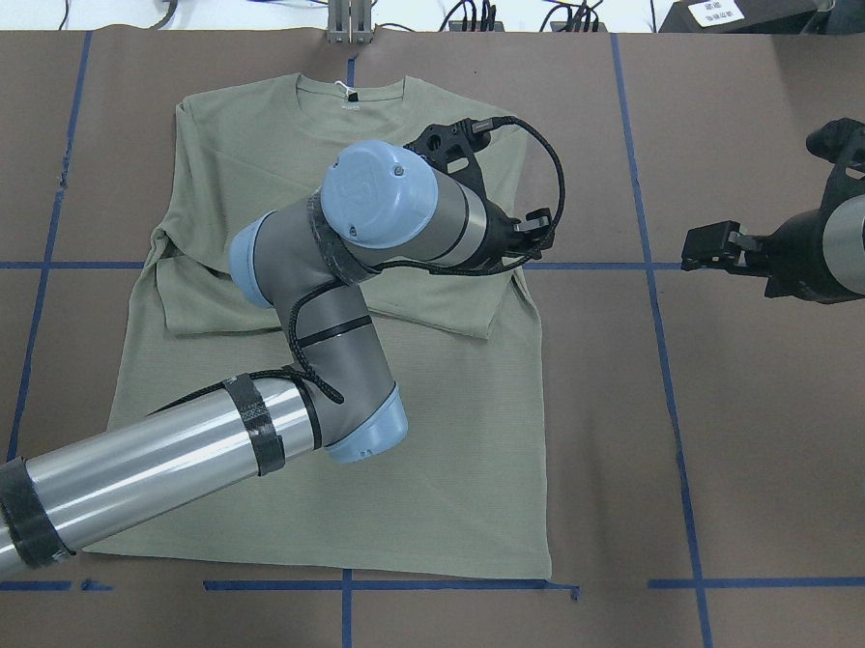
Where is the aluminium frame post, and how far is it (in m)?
(349, 21), 0.991 m
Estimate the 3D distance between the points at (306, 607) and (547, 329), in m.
0.446
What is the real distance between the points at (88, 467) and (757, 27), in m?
1.166
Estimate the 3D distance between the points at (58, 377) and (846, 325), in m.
1.003
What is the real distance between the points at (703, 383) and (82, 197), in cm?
85.7
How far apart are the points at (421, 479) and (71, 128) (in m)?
0.702
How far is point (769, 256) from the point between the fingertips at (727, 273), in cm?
12.2
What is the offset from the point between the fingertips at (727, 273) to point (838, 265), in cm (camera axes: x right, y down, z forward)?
-1.8, 1.4, -18.5
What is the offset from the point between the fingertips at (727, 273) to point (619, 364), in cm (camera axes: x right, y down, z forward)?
-4.2, 9.6, 17.6
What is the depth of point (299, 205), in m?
0.546
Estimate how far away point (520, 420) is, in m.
0.823
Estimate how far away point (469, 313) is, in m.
0.872
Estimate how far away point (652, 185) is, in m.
0.942
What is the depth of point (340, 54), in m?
1.024
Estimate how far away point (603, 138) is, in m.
0.979
